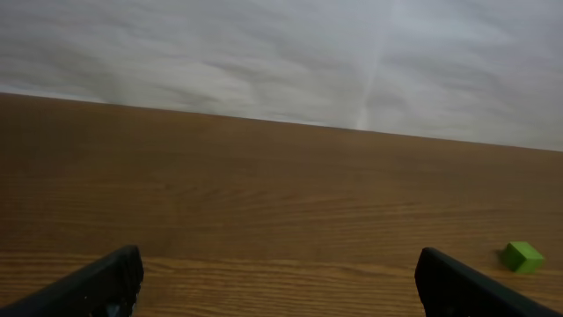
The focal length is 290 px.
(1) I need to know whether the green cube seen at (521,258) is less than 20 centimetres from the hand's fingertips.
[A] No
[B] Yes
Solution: A
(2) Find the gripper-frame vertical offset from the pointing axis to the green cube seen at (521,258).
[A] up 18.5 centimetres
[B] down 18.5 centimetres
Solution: B
